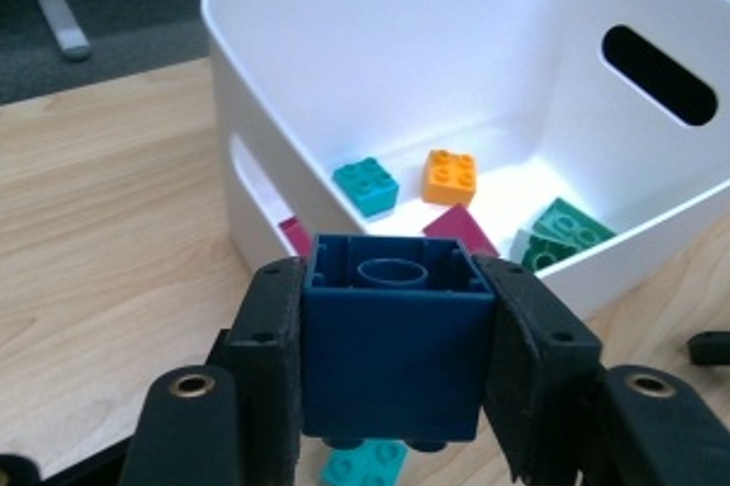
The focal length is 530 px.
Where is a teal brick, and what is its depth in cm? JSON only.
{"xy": [366, 187], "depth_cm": 32.6}
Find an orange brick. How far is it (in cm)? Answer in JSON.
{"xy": [450, 175], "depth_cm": 34.7}
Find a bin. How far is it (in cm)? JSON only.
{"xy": [240, 73], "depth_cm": 18.0}
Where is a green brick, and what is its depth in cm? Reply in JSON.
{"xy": [562, 230], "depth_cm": 34.1}
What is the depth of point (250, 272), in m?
0.31
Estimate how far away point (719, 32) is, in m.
0.27
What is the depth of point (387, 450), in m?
0.24
